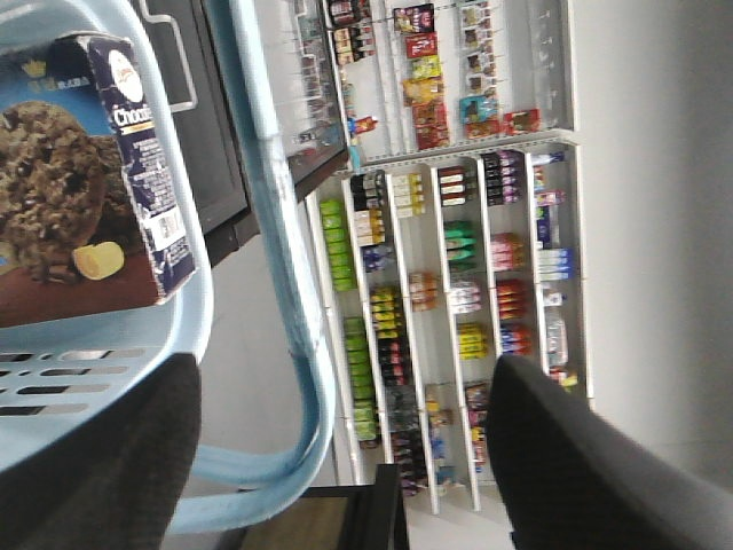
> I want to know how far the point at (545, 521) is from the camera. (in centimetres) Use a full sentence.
The point at (545, 521) lies at roughly 9.2 centimetres from the camera.
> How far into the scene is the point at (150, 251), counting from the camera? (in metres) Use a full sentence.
The point at (150, 251) appears at a camera distance of 0.255 metres.
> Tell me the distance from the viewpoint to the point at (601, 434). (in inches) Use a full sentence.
The point at (601, 434) is at a depth of 3.5 inches.
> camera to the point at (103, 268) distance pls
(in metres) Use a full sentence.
From where the picture was taken, the point at (103, 268) is about 0.257 metres away.
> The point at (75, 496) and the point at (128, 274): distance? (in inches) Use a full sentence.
The distance separating the point at (75, 496) and the point at (128, 274) is roughly 8.0 inches.
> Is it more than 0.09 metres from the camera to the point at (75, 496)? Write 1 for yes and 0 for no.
0
